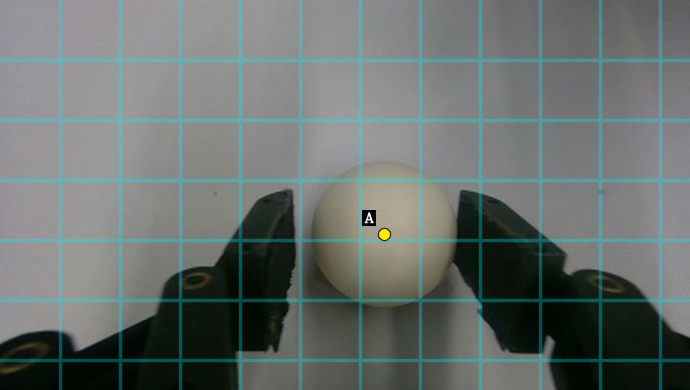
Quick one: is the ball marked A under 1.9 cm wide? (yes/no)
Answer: no
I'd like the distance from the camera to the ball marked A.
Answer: 8.1 cm
